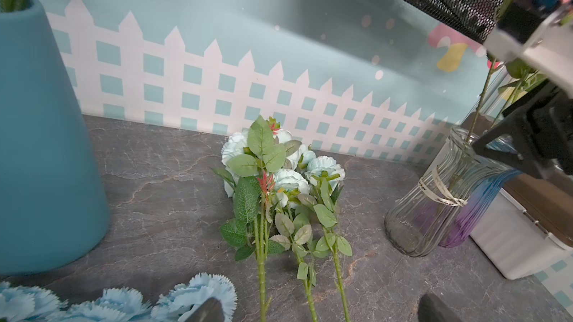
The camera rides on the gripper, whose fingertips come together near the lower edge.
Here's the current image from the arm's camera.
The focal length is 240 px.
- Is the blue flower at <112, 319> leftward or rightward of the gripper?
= left
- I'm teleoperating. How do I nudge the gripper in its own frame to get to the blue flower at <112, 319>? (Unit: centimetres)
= left 15.9, down 8.8, forward 5.5
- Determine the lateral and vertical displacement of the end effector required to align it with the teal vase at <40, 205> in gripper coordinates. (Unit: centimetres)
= left 22.6, down 2.1
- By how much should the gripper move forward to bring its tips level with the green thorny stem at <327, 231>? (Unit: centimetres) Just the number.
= 22.1
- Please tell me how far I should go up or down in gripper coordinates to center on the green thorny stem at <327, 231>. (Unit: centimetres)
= down 14.4
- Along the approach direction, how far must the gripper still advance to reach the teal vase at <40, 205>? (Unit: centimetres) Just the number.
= 10.0
